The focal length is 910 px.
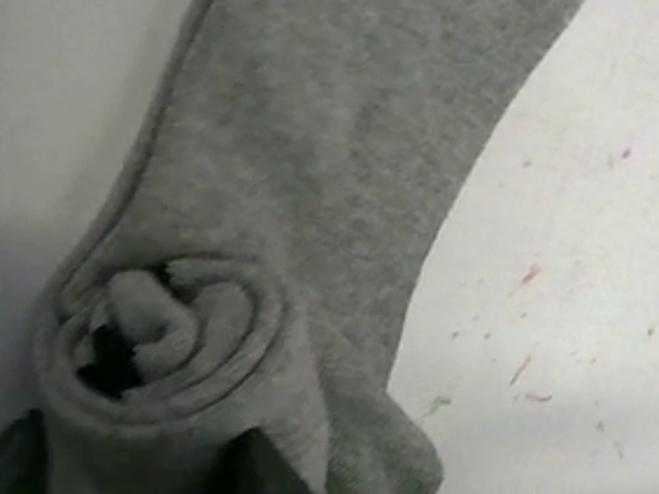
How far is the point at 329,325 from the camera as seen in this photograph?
0.582 ft

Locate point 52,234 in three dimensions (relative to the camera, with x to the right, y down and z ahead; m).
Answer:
(-0.044, -0.002, 0.141)

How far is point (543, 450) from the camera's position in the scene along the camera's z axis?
269 millimetres

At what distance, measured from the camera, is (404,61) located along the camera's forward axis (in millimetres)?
176

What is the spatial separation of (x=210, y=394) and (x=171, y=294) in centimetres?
1.9

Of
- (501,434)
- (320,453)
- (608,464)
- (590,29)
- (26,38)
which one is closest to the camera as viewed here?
(26,38)

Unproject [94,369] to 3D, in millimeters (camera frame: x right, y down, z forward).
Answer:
(-36, 19, 136)

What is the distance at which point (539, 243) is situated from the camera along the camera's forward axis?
9.22 inches

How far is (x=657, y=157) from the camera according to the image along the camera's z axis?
0.259m

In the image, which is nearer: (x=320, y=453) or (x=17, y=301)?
(x=17, y=301)

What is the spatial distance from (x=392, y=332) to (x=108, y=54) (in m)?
0.090

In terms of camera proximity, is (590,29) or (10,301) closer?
(10,301)

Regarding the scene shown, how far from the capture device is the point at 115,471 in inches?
5.24

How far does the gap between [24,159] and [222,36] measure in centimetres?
3.8

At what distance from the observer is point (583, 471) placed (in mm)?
290

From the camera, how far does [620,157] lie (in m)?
0.247

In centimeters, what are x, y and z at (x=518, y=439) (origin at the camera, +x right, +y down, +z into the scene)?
(5.1, 5.3, 25.8)

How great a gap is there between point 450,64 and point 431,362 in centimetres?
7.1

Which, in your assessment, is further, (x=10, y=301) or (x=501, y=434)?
(x=501, y=434)

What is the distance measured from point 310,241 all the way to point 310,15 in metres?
0.040

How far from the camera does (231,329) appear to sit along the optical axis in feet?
0.459

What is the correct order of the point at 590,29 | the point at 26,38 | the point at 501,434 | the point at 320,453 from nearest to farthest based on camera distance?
the point at 26,38 → the point at 320,453 → the point at 590,29 → the point at 501,434

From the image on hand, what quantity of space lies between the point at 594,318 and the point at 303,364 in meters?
0.136
